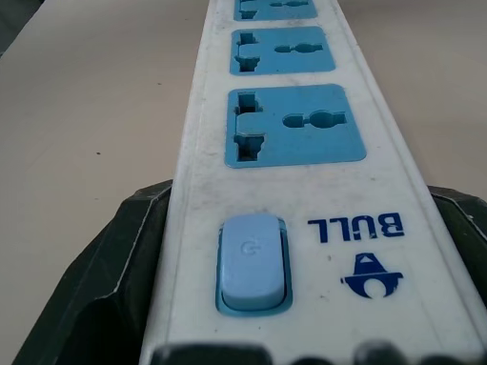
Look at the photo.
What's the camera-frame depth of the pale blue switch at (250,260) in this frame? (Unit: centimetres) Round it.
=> 6 centimetres.
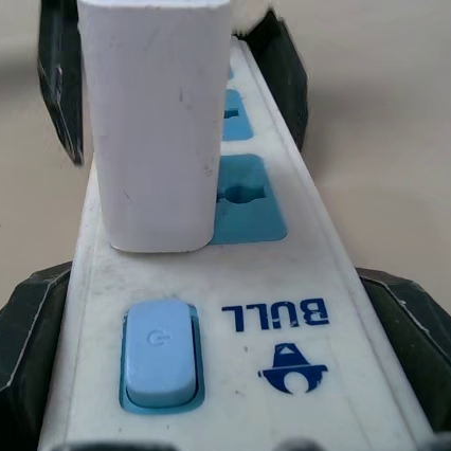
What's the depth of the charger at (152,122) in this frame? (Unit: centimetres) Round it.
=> 7 centimetres.
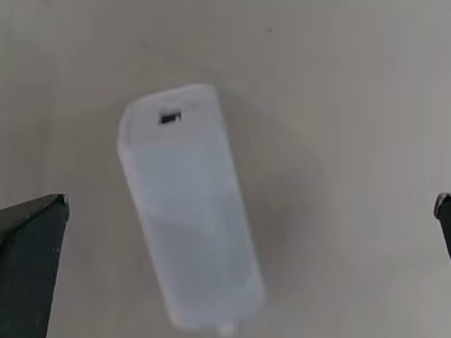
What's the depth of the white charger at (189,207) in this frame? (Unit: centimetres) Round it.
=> 12 centimetres.
